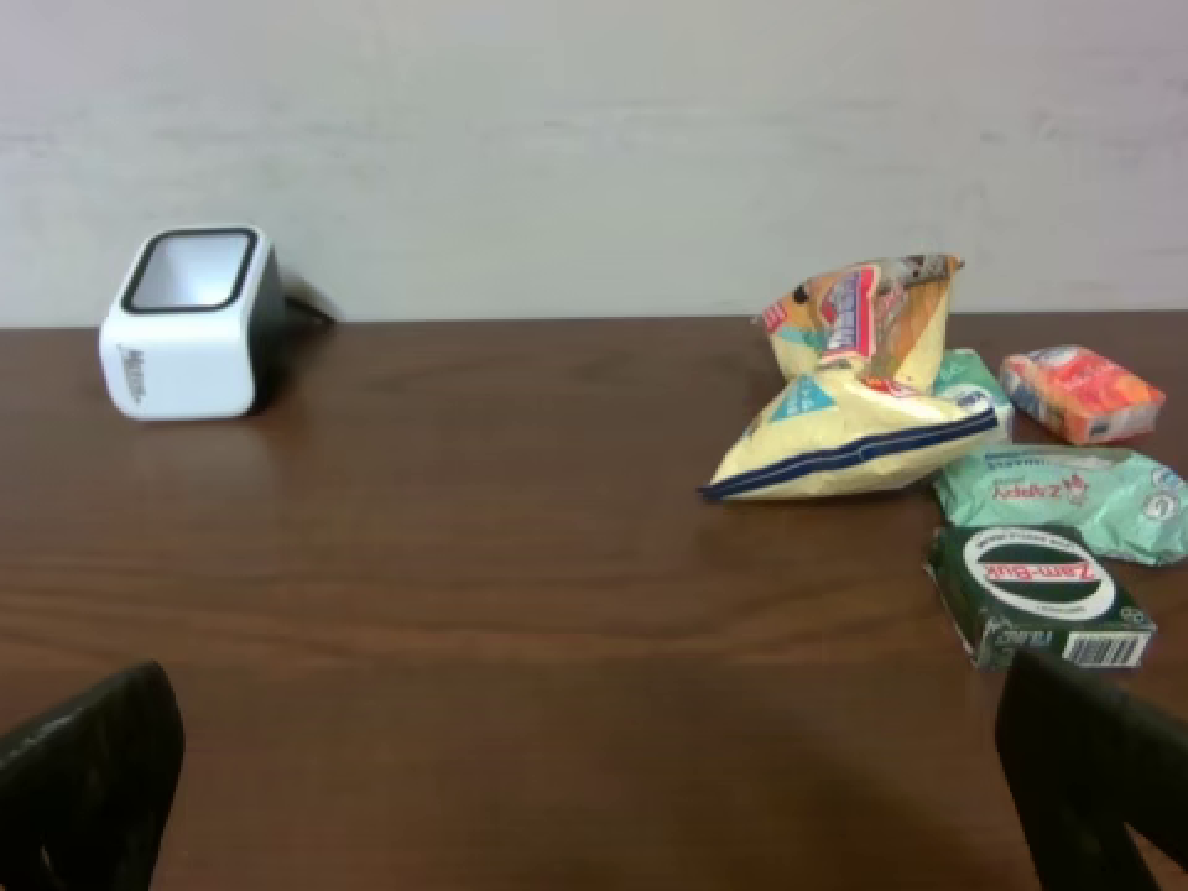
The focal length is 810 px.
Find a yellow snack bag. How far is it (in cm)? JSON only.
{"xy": [862, 320], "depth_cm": 42.2}
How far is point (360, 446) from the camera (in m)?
0.47
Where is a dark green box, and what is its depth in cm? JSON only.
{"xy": [1033, 595], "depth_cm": 31.0}
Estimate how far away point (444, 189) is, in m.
0.57
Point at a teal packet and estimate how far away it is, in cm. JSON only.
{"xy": [1097, 491], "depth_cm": 36.7}
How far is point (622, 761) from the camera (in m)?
0.28
